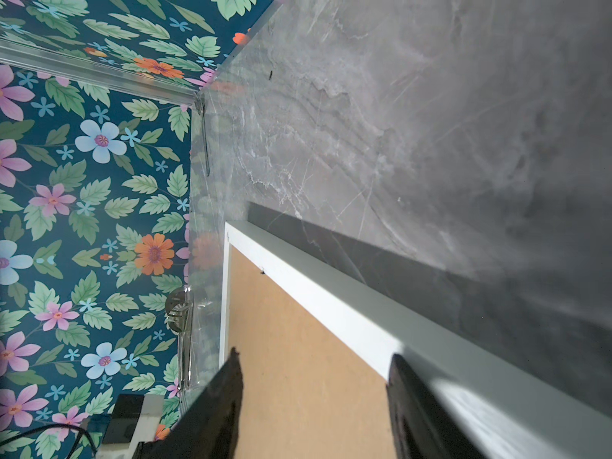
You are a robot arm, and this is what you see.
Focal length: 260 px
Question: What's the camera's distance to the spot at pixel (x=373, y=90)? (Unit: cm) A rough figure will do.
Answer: 14

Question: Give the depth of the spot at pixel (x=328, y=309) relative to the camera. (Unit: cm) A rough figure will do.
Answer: 13

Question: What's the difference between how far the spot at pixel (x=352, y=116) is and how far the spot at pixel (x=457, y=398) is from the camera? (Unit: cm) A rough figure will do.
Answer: 7

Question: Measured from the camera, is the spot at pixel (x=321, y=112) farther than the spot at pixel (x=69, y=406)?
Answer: No.

